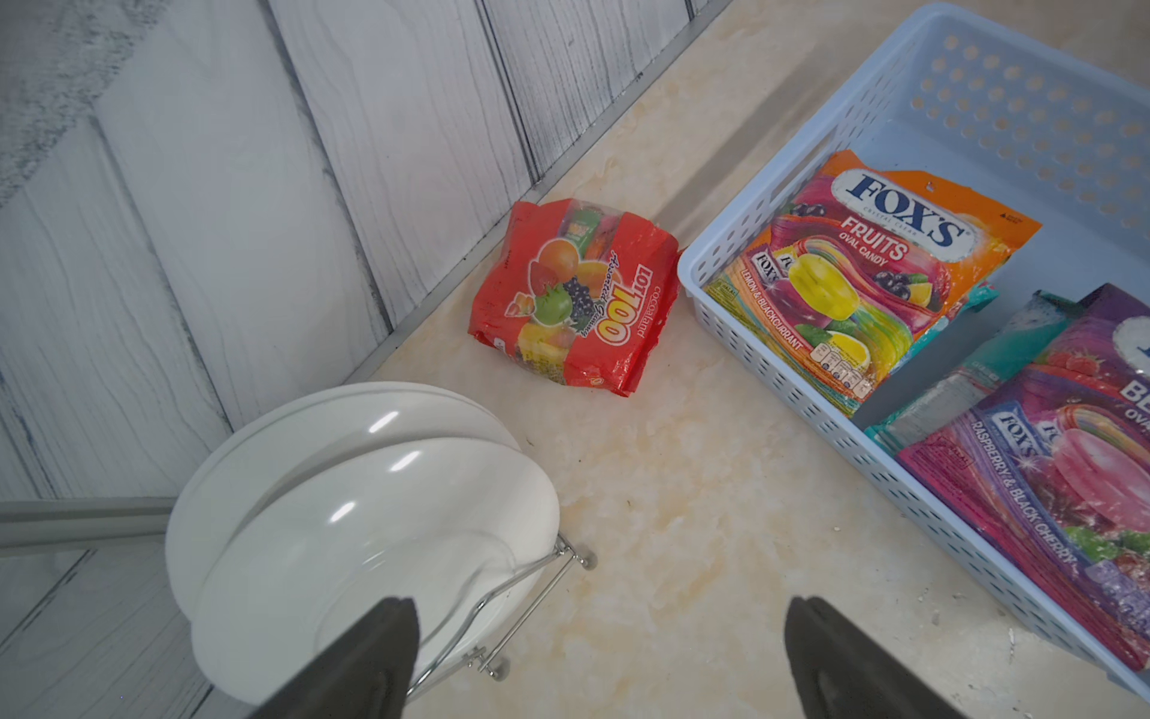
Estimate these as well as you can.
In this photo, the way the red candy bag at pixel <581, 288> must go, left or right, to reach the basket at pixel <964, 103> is right.
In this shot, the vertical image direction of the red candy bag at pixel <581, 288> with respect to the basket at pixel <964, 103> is down.
